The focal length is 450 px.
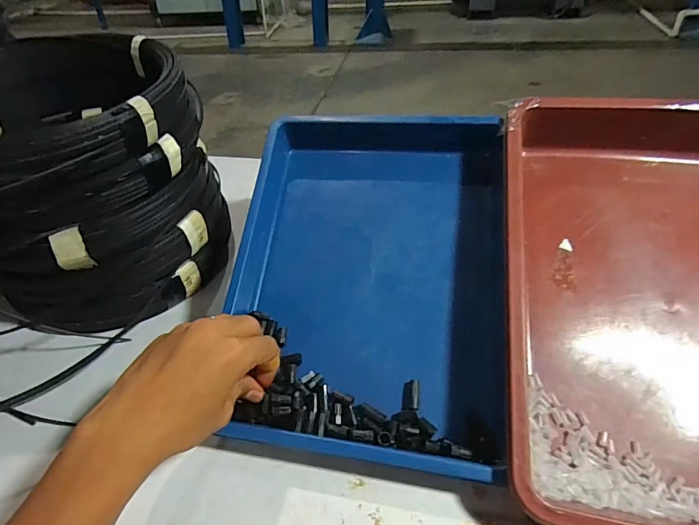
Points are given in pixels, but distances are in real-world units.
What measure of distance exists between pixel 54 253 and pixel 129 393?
0.179 metres

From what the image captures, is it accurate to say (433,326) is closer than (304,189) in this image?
Yes

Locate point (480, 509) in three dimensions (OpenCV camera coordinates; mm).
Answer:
(90, 172, 325)

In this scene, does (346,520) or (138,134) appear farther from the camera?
(138,134)

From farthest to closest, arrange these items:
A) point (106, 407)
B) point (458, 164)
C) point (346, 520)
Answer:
point (458, 164)
point (346, 520)
point (106, 407)

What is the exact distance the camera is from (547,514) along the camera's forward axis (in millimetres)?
287

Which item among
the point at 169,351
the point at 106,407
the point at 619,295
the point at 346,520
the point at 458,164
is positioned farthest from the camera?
the point at 458,164

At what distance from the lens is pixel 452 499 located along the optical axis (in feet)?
1.081

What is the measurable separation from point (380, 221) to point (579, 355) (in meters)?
0.201

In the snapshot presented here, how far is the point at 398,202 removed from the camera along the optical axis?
0.452 meters

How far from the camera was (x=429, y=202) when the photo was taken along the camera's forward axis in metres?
0.447

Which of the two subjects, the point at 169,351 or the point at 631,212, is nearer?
the point at 169,351

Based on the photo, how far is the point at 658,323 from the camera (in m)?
0.388

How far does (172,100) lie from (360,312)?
259mm

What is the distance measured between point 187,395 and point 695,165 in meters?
0.493

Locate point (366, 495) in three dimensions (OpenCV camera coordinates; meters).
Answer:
(0.011, 0.169, 0.329)

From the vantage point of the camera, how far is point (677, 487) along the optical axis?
332mm

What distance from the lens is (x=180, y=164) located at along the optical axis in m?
0.421

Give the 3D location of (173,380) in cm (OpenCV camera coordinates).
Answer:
(-10.9, 7.2, 26.8)

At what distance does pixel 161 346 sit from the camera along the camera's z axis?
292mm

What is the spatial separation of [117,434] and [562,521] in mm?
269

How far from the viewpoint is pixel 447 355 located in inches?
15.13

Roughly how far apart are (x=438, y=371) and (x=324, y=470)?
0.121 m
